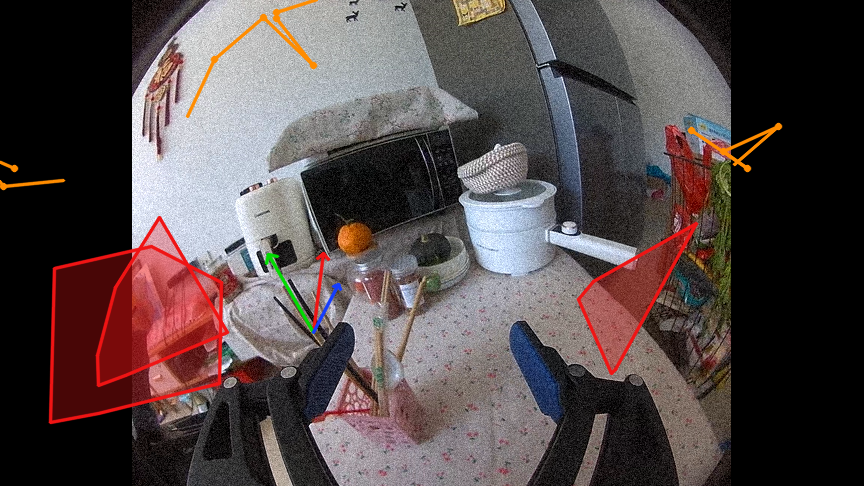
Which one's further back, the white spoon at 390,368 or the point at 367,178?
The point at 367,178.
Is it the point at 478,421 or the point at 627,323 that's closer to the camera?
The point at 478,421.
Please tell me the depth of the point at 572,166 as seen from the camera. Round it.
48 cm.
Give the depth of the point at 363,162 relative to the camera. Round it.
55 cm.
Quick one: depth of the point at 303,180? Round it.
50 cm.
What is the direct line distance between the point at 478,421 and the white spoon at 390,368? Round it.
15 cm.
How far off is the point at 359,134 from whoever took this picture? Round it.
50 cm.
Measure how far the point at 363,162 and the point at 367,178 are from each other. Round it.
5 cm.
